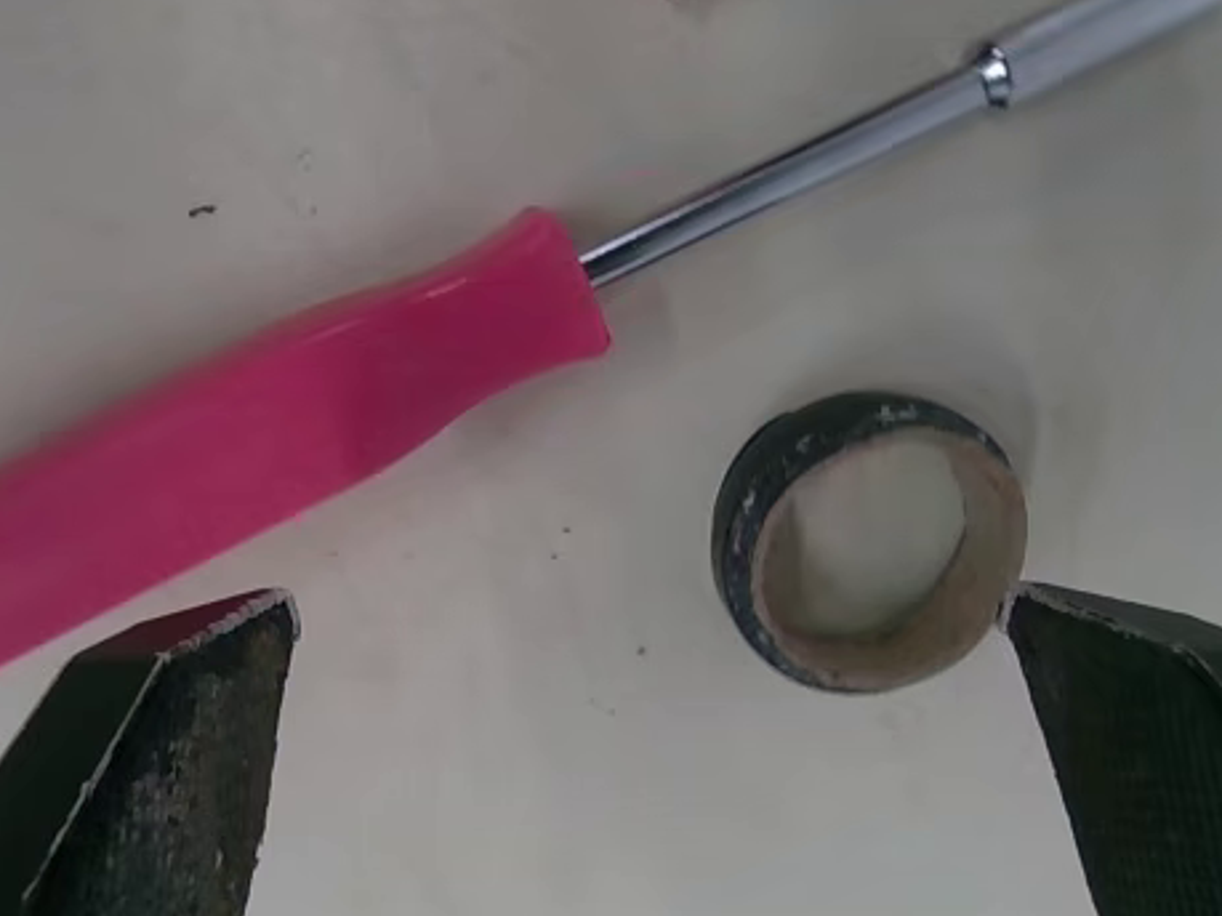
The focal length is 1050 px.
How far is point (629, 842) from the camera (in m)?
0.17
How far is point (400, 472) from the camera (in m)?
0.14
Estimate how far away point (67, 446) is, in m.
0.12
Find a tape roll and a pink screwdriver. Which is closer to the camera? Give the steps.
Tape roll: pixel (909, 651), depth: about 14.9 cm
Pink screwdriver: pixel (3, 560), depth: about 11.4 cm
Comparison: 11.4 < 14.9
Closer: pink screwdriver
